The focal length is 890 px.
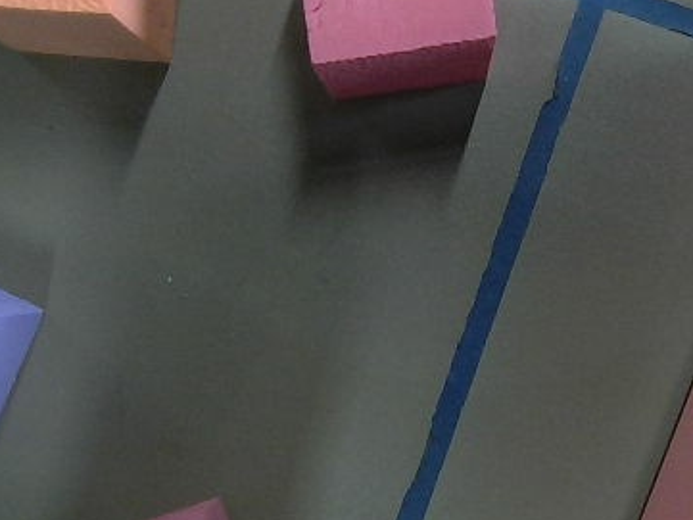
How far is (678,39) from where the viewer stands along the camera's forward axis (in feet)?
1.090

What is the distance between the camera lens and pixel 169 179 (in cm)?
35.2

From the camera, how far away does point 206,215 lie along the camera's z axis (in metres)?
0.350

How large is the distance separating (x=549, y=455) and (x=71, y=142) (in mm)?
221

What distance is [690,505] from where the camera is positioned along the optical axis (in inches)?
10.73

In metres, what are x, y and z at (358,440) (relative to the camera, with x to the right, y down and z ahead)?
(0.004, 0.070, 0.343)

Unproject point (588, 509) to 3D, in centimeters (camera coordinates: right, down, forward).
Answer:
(9.3, 9.7, 33.2)

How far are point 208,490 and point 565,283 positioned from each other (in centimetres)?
16.1

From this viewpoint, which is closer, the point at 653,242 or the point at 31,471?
the point at 653,242

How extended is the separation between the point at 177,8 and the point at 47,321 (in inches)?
5.17

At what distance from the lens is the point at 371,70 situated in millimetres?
305

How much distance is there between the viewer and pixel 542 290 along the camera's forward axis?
336 millimetres

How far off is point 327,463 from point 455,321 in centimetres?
7.5

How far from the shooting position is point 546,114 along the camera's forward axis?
1.106 ft

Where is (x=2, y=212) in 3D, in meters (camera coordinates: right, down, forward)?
(-0.133, -0.018, 0.359)

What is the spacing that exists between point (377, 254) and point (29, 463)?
0.160m

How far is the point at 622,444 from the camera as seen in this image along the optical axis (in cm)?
33.1

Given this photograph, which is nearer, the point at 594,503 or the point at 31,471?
the point at 594,503

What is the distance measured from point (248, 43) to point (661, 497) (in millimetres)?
231

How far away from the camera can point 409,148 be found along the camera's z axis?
1.124ft
